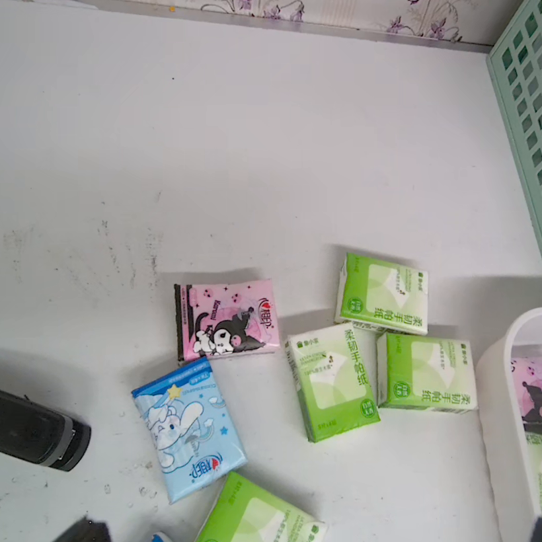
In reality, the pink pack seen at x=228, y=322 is 5 cm wide.
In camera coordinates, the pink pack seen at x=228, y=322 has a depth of 32 cm.
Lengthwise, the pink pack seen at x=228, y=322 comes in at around 7 cm.
